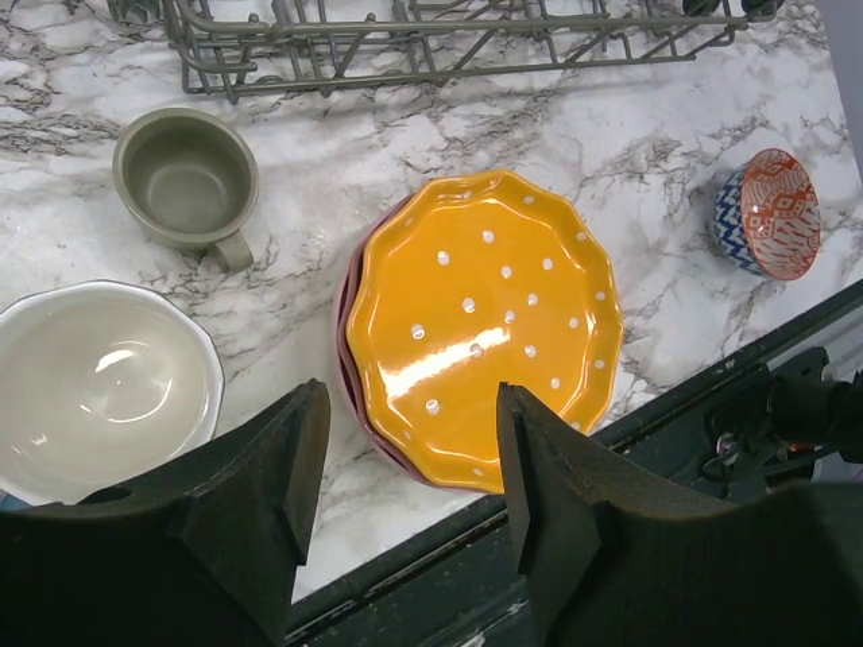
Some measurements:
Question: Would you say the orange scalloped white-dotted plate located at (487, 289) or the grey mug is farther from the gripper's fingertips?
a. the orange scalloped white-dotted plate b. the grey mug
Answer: b. the grey mug

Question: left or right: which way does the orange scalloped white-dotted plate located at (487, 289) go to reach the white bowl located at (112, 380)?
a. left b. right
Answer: a. left

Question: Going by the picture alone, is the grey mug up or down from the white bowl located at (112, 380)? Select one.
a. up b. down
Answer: a. up

